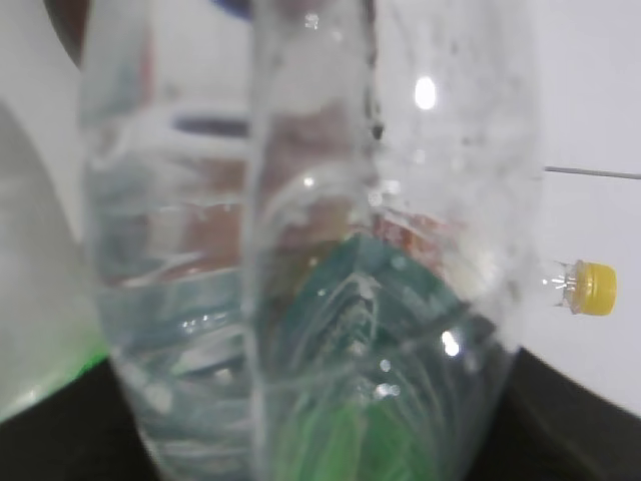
Please identify which of the spot at pixel (54, 367) and the spot at pixel (98, 381) is nearest the camera. Answer in a sentence. Answer: It's the spot at pixel (98, 381).
Please give distance of the spot at pixel (54, 367) from the spot at pixel (610, 121). (in metres) Tell me briefly. Answer: Close to 0.36 m.
Depth check: is the spot at pixel (13, 430) in front of the spot at pixel (610, 121) from the camera's point of view? Answer: Yes.
